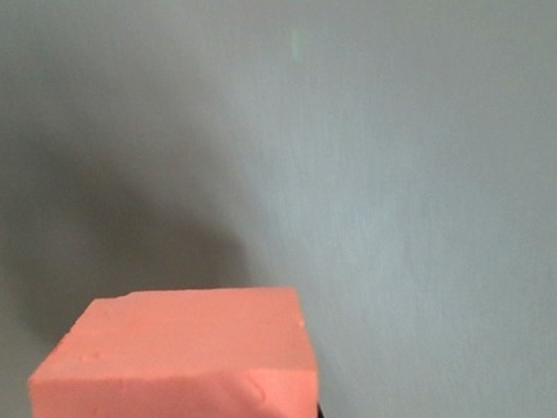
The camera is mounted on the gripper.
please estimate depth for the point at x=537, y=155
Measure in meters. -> About 0.230 m.
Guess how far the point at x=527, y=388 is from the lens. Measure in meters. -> About 0.241 m.
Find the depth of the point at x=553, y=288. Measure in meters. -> About 0.237 m.
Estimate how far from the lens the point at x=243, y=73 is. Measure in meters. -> About 0.214 m.
